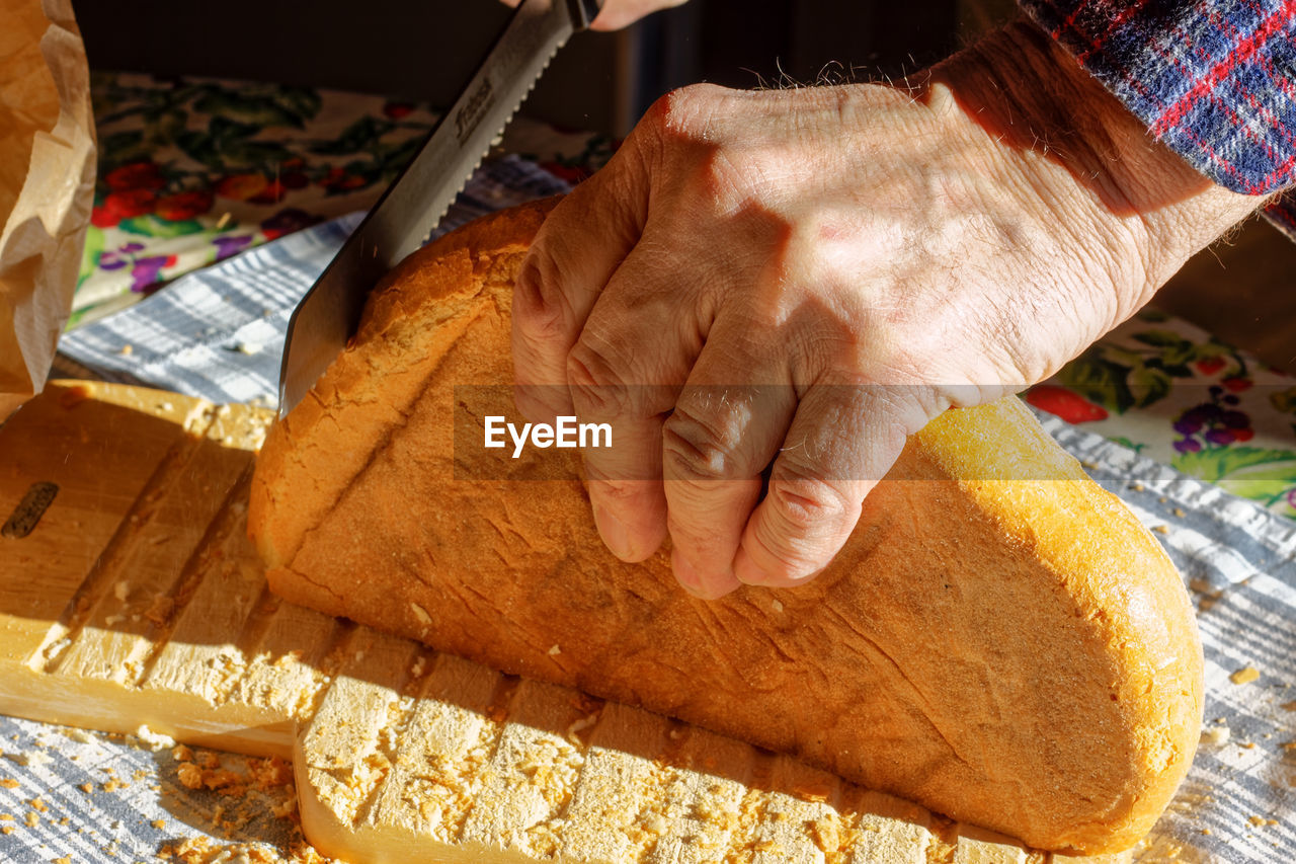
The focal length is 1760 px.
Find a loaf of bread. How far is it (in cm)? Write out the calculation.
Position in the image: (832, 670)
Edges: (275, 429), (1195, 721)
Size in the image = sqrt((1195 - 275)^2 + (721 - 429)^2) = 965 px
True size: about 27.0 cm
Distance from the camera = focal length * true size / size in the image = 1760 * 27.0 / 965 = 49.2 cm
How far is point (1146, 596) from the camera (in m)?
0.457
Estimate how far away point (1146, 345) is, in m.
0.740
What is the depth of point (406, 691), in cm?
52.3
